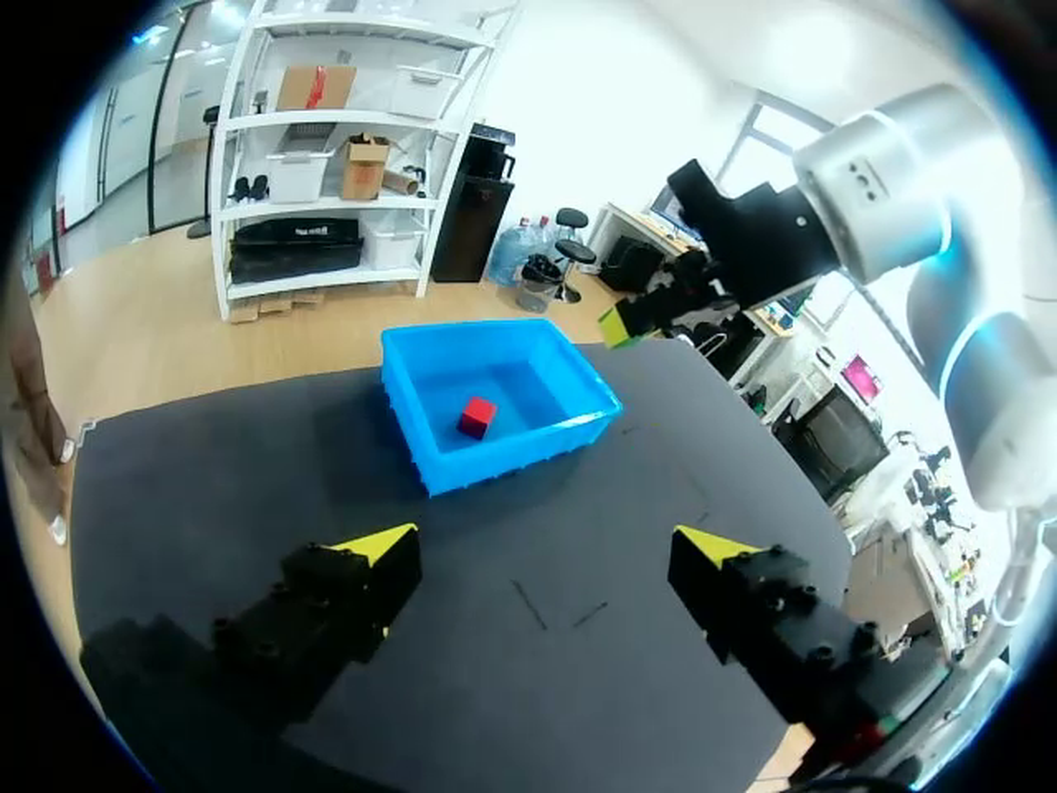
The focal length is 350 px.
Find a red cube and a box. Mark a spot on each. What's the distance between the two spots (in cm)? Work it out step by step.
Red cube: at (476, 417), depth ≈ 34.7 cm
Box: at (431, 365), depth ≈ 38.9 cm
Difference in the image plane ≈ 8.5 cm
Depth difference = 38.9 - 34.7 = 4.2 cm
Straight-line distance = sqrt(difference in the image plane^2 + depth difference^2) = sqrt(8.5^2 + 4.2^2) = 9.5 cm
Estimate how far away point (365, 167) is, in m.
1.028
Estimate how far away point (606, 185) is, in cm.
228.9
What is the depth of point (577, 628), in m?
0.260
